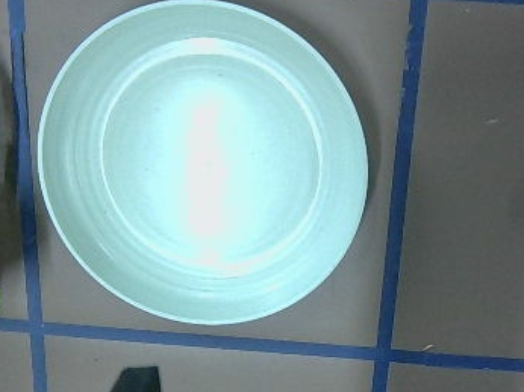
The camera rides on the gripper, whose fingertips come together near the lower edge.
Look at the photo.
Q: gripper has to go left to reach the plate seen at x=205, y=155? True or false?
A: true
Q: camera view, up or down, to get the fingers pointed at the plate
A: up
Q: Need depth of the plate from the camera. [centimeters]
A: 43.3 cm
